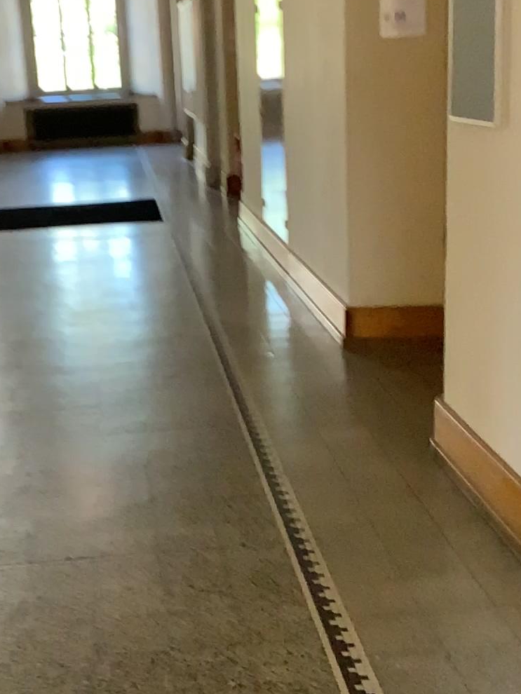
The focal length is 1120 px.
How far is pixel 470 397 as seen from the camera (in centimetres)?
378

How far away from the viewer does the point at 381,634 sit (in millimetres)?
2984

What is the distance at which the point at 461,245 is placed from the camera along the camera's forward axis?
3.71m

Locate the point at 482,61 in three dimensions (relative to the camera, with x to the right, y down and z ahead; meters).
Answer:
(0.67, -0.87, 3.45)

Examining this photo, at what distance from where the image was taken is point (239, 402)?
4.93 m

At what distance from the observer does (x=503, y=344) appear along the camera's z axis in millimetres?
3541

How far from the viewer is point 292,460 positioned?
4.24 m

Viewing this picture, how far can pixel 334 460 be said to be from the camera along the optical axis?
4.22 meters

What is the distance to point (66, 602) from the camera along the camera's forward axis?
10.5 ft

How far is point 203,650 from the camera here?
9.61 ft

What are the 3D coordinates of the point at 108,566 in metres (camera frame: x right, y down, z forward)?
(-0.47, 0.68, 3.43)
